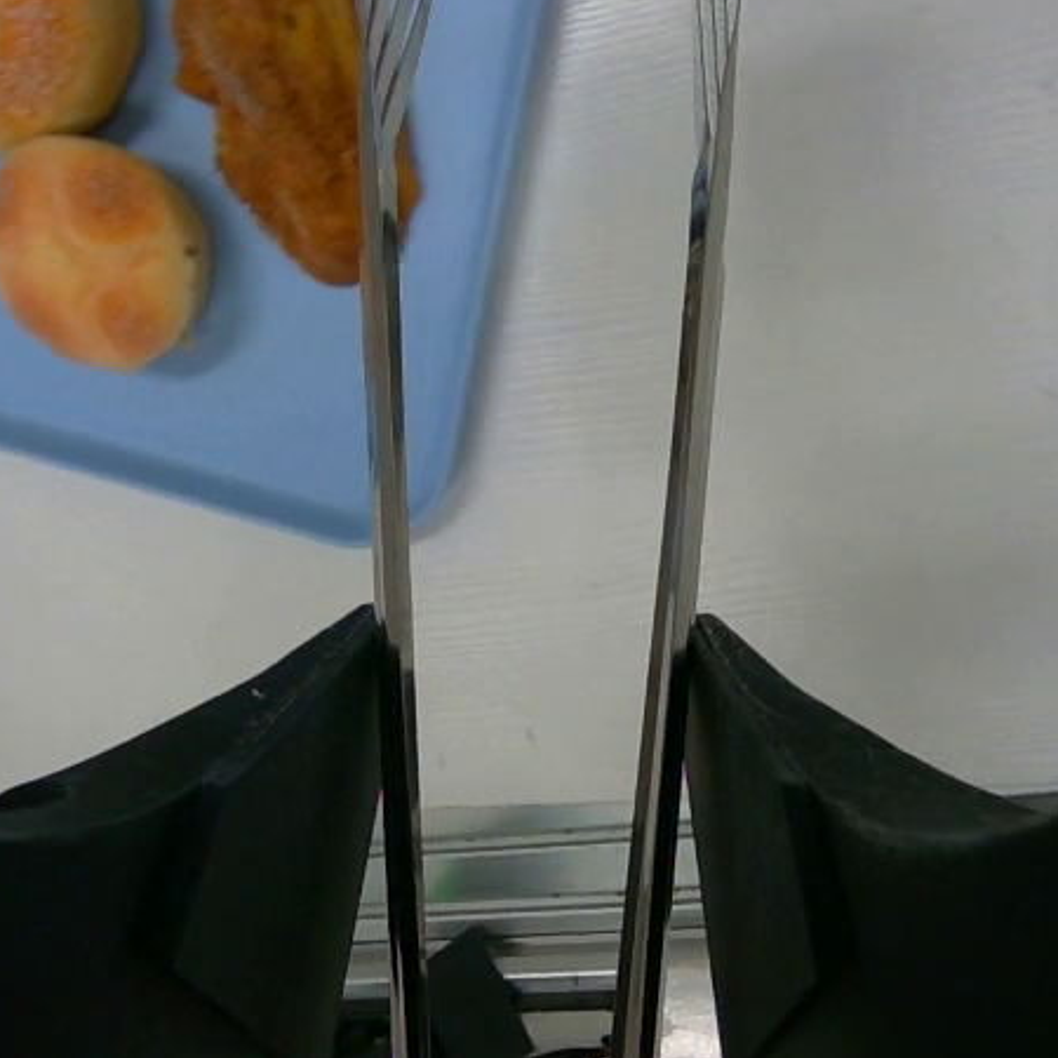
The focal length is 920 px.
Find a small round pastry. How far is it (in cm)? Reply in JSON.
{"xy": [99, 255], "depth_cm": 25.4}
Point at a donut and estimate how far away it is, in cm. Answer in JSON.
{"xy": [5, 43], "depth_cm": 24.0}
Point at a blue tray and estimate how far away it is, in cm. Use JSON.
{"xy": [245, 424], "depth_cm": 30.0}
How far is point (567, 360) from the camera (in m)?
0.279
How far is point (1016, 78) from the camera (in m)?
0.237
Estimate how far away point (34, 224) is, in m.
0.252
